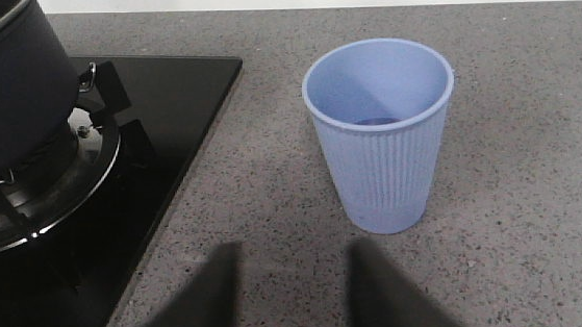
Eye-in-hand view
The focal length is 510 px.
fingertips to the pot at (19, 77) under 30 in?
yes
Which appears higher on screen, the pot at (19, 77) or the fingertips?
the pot at (19, 77)
